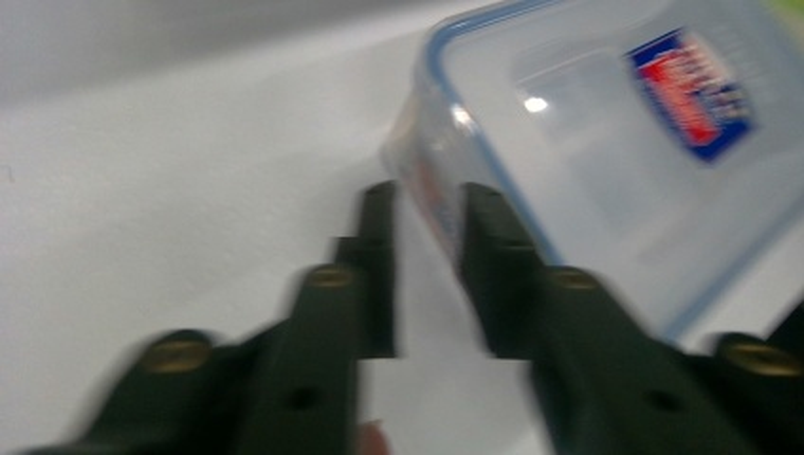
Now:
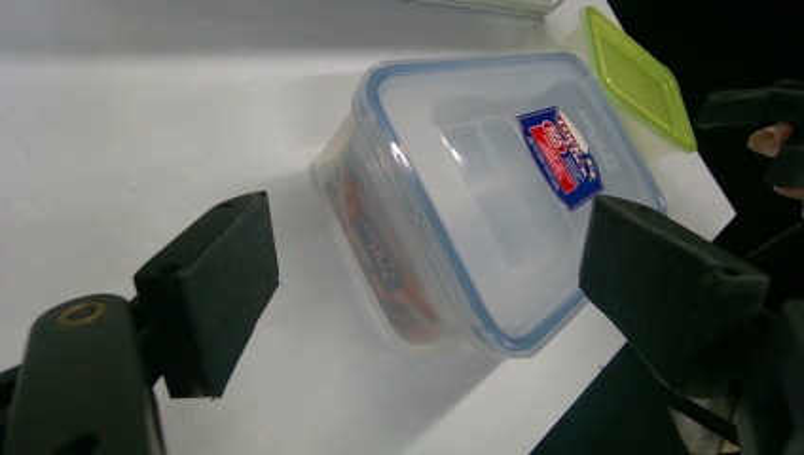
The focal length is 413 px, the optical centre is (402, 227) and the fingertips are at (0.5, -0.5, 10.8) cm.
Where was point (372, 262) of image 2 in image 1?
[456, 251]
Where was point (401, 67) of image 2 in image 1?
[468, 21]
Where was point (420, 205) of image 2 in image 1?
[495, 177]
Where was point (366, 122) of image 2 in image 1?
[431, 96]
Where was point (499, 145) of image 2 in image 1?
[596, 92]
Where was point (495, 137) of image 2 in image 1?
[591, 84]
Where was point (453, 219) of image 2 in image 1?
[535, 188]
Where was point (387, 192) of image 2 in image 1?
[461, 170]
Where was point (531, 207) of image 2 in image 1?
[645, 165]
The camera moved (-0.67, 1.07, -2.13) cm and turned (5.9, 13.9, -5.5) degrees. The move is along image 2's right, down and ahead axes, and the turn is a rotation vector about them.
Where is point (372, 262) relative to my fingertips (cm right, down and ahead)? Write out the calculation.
In image 1: (456, 251)
Lens distortion: small
Corrected for the turn = (456, 251) rotated by (-5.9, -13.9, 5.5) degrees = (351, 294)
Parallax in y = 294 - 262 = 32 px
Pixels from centre = 294 - 227 = 67 px
Depth = (focal length * move down - pixels from centre * move ahead) / parallax = (413 * 1.07 - 67 * (-2.13)) / 32 = (441.91 - (-142.71)) / 32 = 584.62 / 32 = 18.3 cm
Right of the camera = (x - centre x) * depth / focal length = (372 - 402) * 18.3 / 413 = -1.3 cm
Down from the camera = (y - centre y) * depth / focal length = (262 - 227) * 18.3 / 413 = 1.6 cm
From the fingertips = (right, down, depth) - fingertips = (-1.3, 1.6, 18.3) - (0.5, -0.5, 10.8) = (-1.8, 2.1, 7.5) cm
Would the fingertips close on that exact spot? no
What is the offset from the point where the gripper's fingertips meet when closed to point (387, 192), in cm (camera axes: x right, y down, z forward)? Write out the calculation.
In image 1: (461, 170)
Lens distortion: small
Corrected for the turn = (461, 170) rotated by (-5.9, -13.9, 5.5) degrees = (363, 214)
Parallax in x = 363 - 387 = -24 px
Pixels from centre = 363 - 402 = -39 px
Depth = (focal length * move right - pixels from centre * move ahead) / parallax = (413 * (-0.67) - (-39) * (-2.13)) / (-24) = (-276.71 - 83.07) / (-24) = -359.78 / (-24) = 15.0 cm
Right of the camera = (x - centre x) * depth / focal length = (387 - 402) * 15.0 / 413 = -0.5 cm
Down from the camera = (y - centre y) * depth / focal length = (192 - 227) * 15.0 / 413 = -1.3 cm
From the fingertips = (right, down, depth) - fingertips = (-0.5, -1.3, 15.0) - (0.5, -0.5, 10.8) = (-1.0, -0.8, 4.2) cm
Would the fingertips close on that exact spot? no
